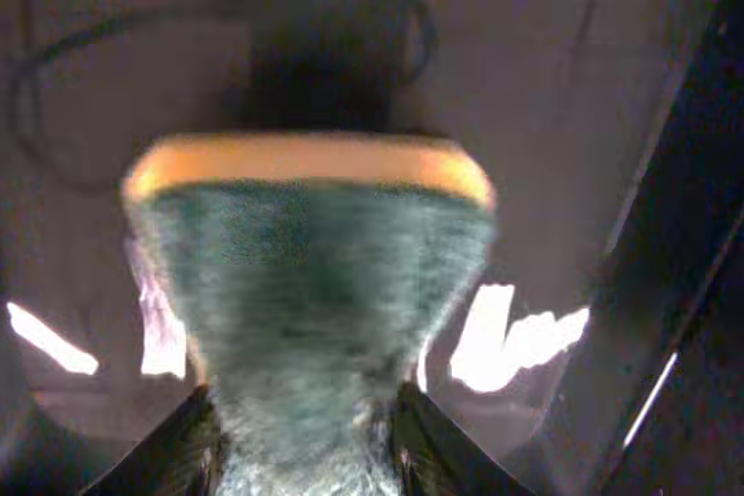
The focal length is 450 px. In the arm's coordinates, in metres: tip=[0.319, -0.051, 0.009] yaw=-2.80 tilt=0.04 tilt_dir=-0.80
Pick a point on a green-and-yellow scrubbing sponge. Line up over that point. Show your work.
Green-and-yellow scrubbing sponge: pixel (309, 276)
Where the gripper would land: (304, 406)
Error right in the image ≈ 0.001 m
Error up in the image ≈ 0.038 m
Image right, in the arm's axes = (cos(yaw), sin(yaw)) = (cos(-2.80), sin(-2.80)) = (-0.942, -0.335)
Image up, in the arm's axes = (-sin(yaw), cos(yaw)) = (0.335, -0.942)
Move = error right × image right + error up × image up = 0.001 × (-0.942, -0.335) + 0.038 × (0.335, -0.942) = (0.012, -0.036) m
New position = tip + move = (0.319, -0.051) + (0.012, -0.036) = (0.331, -0.087) m
Distance to move = √(0.012² + (-0.036)²) = 0.038 m
Already lined up (within 0.02 m)? 0.038 ≥ 0.02, so no
